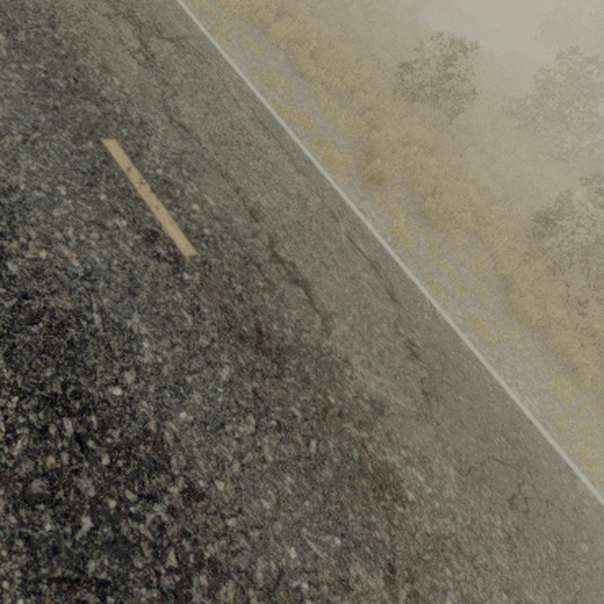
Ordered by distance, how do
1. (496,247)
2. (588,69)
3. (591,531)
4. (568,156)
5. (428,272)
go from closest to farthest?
(591,531) → (428,272) → (496,247) → (588,69) → (568,156)

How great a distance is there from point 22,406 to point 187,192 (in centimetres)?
317

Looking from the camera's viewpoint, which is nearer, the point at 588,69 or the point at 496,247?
the point at 496,247

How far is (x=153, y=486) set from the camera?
4.04 m

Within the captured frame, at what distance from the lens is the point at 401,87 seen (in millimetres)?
13293

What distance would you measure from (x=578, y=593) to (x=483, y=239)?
710 cm

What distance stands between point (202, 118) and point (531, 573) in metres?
6.84

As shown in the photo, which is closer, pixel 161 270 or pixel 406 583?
pixel 406 583

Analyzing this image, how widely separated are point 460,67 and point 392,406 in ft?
33.3

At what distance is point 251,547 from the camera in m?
4.19

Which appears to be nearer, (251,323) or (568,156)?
(251,323)

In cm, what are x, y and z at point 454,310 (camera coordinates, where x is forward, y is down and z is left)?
(853, 10, -247)

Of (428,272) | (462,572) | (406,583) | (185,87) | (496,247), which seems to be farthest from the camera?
(496,247)

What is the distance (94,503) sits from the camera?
3.77m

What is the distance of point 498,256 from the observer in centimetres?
1096

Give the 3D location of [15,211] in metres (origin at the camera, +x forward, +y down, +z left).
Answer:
(4.72, -0.84, 2.61)

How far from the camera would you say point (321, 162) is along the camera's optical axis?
29.4 ft

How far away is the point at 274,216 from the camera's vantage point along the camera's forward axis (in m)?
6.88

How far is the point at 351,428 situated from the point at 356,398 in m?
0.39

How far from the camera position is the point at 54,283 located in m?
4.53

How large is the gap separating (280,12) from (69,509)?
505 inches

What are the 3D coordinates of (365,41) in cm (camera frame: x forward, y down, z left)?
(1377, -714, -175)

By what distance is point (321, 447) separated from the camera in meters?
5.09
